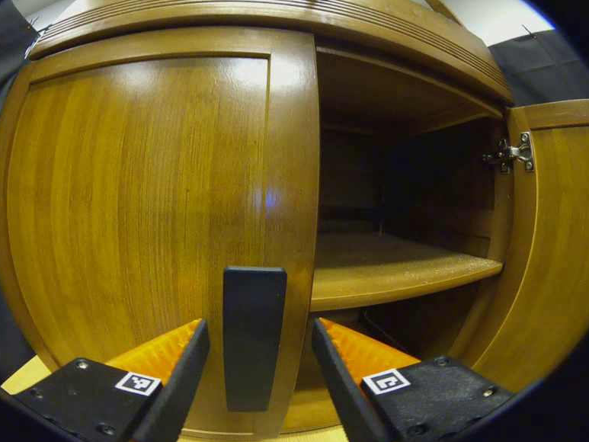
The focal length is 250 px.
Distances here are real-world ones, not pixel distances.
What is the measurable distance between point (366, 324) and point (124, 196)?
63.6 centimetres

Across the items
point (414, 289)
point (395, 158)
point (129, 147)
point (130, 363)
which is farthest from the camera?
point (395, 158)

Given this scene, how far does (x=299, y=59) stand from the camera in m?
0.133

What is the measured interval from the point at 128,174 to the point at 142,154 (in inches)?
0.65

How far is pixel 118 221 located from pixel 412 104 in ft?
1.116

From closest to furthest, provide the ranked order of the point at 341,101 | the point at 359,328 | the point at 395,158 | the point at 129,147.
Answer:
the point at 129,147, the point at 341,101, the point at 395,158, the point at 359,328

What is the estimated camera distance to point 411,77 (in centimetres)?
17.2

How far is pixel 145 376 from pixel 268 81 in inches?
7.61

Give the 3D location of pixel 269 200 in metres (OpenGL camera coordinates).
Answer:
(-0.015, 0.014, -0.145)

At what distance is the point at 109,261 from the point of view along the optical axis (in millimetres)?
124

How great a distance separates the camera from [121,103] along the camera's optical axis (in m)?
0.110

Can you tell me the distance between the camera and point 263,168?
5.55 inches

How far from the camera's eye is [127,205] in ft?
0.403

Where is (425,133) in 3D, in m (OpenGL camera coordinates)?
(0.241, 0.169, -0.367)

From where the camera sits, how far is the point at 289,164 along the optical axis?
144 millimetres

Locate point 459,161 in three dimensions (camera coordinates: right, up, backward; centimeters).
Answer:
(25.7, 9.5, -30.3)

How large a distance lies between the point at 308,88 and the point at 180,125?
8.7 centimetres

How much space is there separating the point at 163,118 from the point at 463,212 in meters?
0.387

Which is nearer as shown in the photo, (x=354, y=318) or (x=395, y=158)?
(x=395, y=158)

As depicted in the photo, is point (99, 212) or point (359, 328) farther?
point (359, 328)

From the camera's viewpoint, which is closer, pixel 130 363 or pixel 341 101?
pixel 130 363

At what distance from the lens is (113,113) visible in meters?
0.110

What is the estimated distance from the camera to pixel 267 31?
12.3 centimetres
